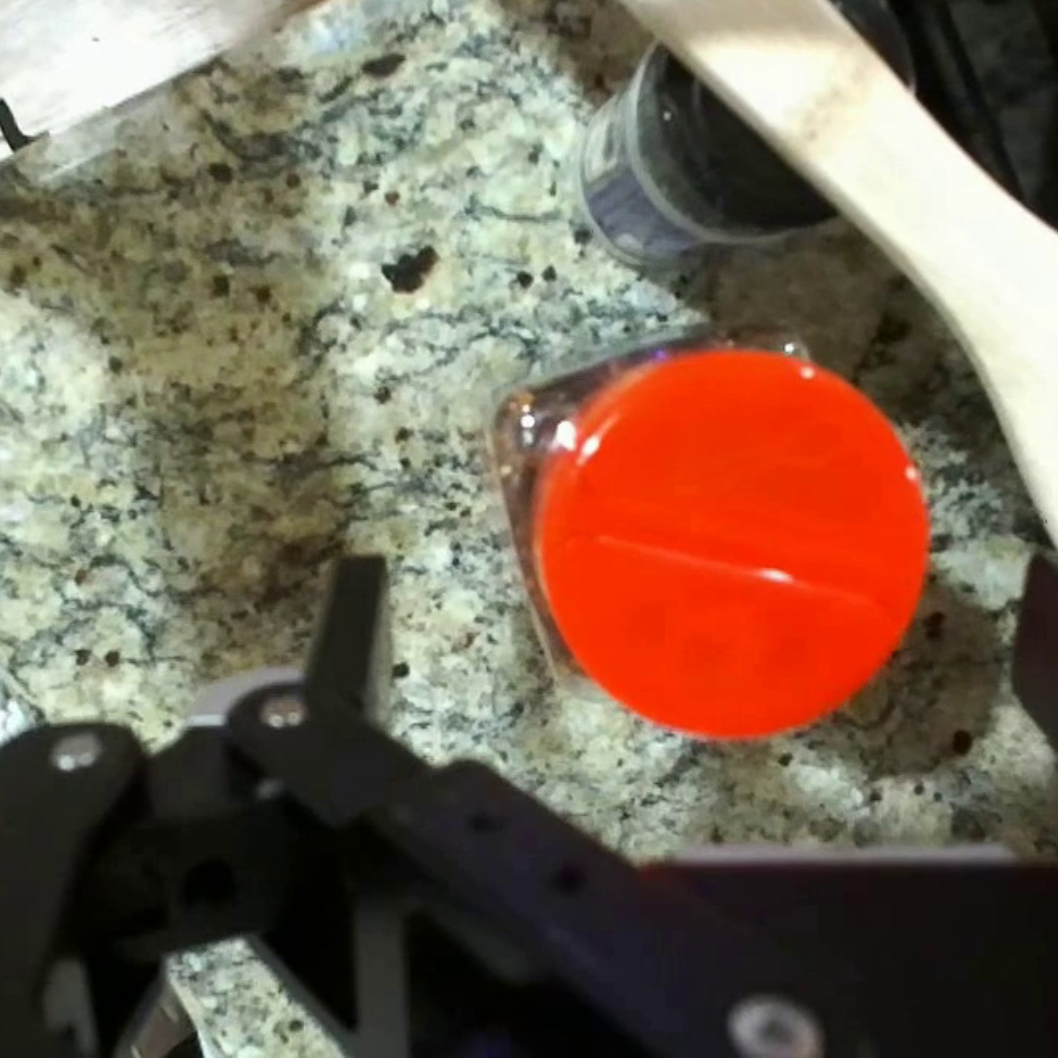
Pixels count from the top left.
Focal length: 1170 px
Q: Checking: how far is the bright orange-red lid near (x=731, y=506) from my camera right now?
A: I'd estimate 6.4 inches.
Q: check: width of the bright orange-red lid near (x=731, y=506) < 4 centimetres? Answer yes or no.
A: no
